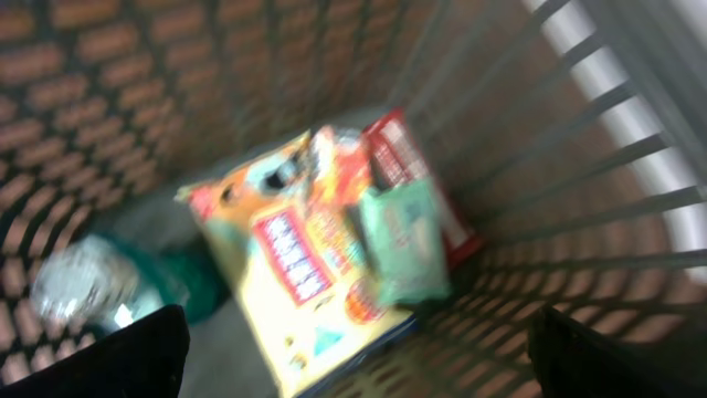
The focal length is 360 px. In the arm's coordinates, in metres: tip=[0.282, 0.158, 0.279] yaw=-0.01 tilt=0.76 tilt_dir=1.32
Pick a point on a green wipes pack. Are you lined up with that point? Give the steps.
Green wipes pack: at (399, 211)
Where the gripper would land if it went straight down: (295, 307)
Offset right in the picture ≈ 0.096 m
Offset up in the picture ≈ 0.091 m
Picture right, in the arm's axes = (cos(yaw), sin(yaw)) = (cos(-0.01), sin(-0.01)) = (1.000, -0.010)
Picture up, in the arm's axes = (-sin(yaw), cos(yaw)) = (0.010, 1.000)
Move = offset right × picture right + offset up × picture up = 0.096 × (1.000, -0.010) + 0.091 × (0.010, 1.000) = (0.097, 0.090) m
Goal = tip + move = (0.282, 0.158) + (0.097, 0.090) = (0.379, 0.248) m
Length of the move = √(0.097² + 0.090²) = 0.132 m
Lined up (within 0.02 m)? 0.132 ≥ 0.02, so no
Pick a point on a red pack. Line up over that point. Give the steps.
Red pack: at (396, 155)
Where the gripper would land if it went straight down: (295, 307)
Offset right in the picture ≈ 0.099 m
Offset up in the picture ≈ 0.158 m
Picture right, in the arm's axes = (cos(yaw), sin(yaw)) = (cos(-0.01), sin(-0.01)) = (1.000, -0.010)
Picture up, in the arm's axes = (-sin(yaw), cos(yaw)) = (0.010, 1.000)
Move = offset right × picture right + offset up × picture up = 0.099 × (1.000, -0.010) + 0.158 × (0.010, 1.000) = (0.101, 0.157) m
Goal = tip + move = (0.282, 0.158) + (0.101, 0.157) = (0.383, 0.315) m
Length of the move = √(0.101² + 0.157²) = 0.187 m
Lined up already (within 0.02 m)? 0.187 ≥ 0.02, so no
